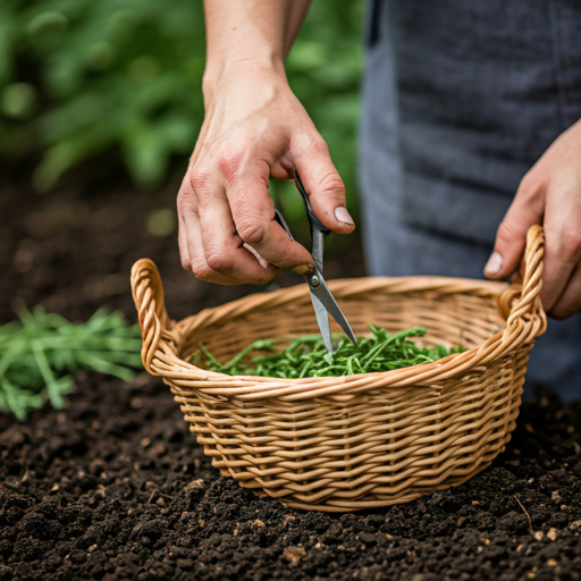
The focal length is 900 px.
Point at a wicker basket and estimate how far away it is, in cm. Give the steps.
Position in the image: (353, 410)
Edge pixels: (176, 400), (523, 376)
Apparent size = sqrt((523 - 176)^2 + (400 - 376)^2) = 348 px
Real size: about 22.8 cm
Distance from the camera = focal length * real size / apparent size = 900 * 22.8 / 348 = 59.0 cm
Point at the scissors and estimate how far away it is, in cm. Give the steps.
Position in the image: (316, 274)
Edge pixels: (295, 169), (331, 351)
Apparent size = sqrt((331 - 295)^2 + (351 - 169)^2) = 186 px
Real size: about 13.1 cm
Distance from the camera = focal length * real size / apparent size = 900 * 13.1 / 186 = 63.4 cm
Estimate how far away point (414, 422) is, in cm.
57.2
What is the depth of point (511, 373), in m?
0.602
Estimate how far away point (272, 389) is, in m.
0.552
